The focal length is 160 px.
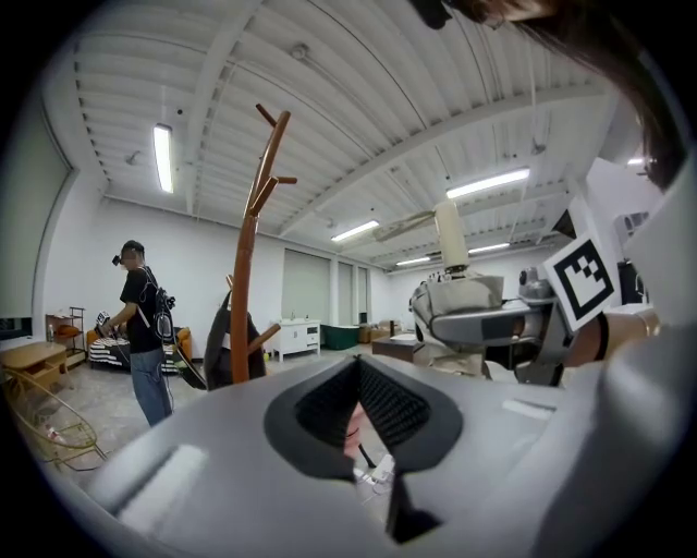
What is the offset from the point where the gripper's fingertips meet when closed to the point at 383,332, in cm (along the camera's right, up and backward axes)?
(83.8, -145.1, -400.5)

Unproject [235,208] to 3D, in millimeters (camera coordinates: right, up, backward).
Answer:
(-2166, 1253, -2575)

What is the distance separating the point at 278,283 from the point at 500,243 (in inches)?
225.86

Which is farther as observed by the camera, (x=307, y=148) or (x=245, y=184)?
(x=245, y=184)

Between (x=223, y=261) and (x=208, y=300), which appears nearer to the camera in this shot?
(x=208, y=300)

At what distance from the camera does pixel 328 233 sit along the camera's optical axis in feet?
12.732

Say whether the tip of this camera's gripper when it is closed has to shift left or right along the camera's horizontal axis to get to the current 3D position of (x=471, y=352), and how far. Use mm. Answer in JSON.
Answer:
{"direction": "right", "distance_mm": 108}

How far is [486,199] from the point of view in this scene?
91.24 inches

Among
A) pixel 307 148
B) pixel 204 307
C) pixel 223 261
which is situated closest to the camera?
pixel 307 148

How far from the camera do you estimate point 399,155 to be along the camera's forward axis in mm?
1508

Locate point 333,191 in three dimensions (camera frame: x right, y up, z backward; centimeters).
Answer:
(-25.5, 121.6, -220.3)

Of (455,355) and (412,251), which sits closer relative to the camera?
(455,355)

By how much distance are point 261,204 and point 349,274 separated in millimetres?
4743

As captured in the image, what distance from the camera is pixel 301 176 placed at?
2.023 meters

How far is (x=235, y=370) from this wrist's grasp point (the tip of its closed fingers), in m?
0.287

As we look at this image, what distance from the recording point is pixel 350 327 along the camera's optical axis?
4.193 m

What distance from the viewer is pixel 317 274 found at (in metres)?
4.367

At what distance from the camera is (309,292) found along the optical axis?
160.83 inches

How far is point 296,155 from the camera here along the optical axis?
5.476ft

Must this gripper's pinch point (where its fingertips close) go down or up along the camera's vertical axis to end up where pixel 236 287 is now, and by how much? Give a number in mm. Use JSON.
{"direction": "up", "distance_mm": 32}

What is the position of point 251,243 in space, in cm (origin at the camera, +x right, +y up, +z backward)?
(-20.2, 6.4, -29.7)

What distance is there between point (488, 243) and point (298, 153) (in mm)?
4802

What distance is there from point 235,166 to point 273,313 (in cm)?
275.8

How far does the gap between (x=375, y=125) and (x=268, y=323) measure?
3.671 m

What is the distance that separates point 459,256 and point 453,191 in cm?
231.3

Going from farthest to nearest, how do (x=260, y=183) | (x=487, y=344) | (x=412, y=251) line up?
(x=412, y=251) → (x=260, y=183) → (x=487, y=344)

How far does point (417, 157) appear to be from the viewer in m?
1.701
